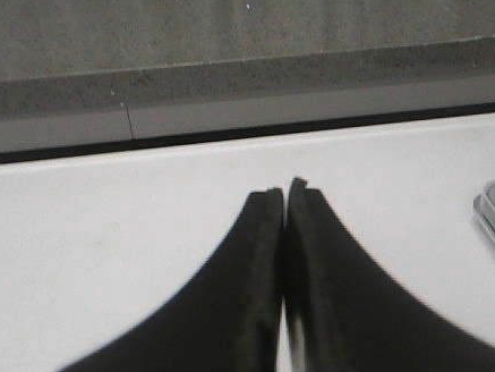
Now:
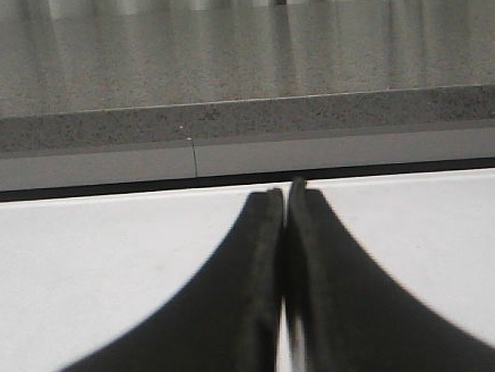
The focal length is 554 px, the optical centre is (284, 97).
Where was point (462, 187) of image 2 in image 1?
[390, 143]
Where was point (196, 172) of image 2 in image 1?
[131, 135]
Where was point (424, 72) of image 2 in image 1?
[357, 27]
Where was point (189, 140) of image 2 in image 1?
[122, 104]
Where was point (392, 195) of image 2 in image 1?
[324, 154]
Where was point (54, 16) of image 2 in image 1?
out of view
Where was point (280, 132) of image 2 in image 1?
[215, 94]
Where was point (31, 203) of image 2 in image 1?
out of view
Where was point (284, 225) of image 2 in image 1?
on the gripper
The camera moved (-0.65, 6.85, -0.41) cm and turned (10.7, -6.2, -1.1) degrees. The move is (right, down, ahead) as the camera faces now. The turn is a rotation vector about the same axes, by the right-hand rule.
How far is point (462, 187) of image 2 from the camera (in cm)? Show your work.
Match in image 1: (390, 143)
Lens distortion: small
Corrected for the turn = (390, 143) rotated by (-10.7, 6.2, 1.1) degrees = (457, 256)
Parallax in y = 256 - 187 = 69 px
Pixels from centre = 256 - 97 = 159 px
Depth = (focal length * move down - pixels from centre * move ahead) / parallax = (554 * 6.85 - 159 * (-0.41)) / 69 = (3794.9 - (-65.19)) / 69 = 3860.09 / 69 = 55.9 cm
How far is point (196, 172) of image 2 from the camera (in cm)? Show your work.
Match in image 1: (131, 135)
Lens distortion: small
Corrected for the turn = (131, 135) rotated by (-10.7, 6.2, 1.1) degrees = (189, 237)
Parallax in y = 237 - 172 = 65 px
Pixels from centre = 237 - 97 = 140 px
Depth = (focal length * move down - pixels from centre * move ahead) / parallax = (554 * 6.85 - 140 * (-0.41)) / 65 = (3794.9 - (-57.4)) / 65 = 3852.3 / 65 = 59.3 cm
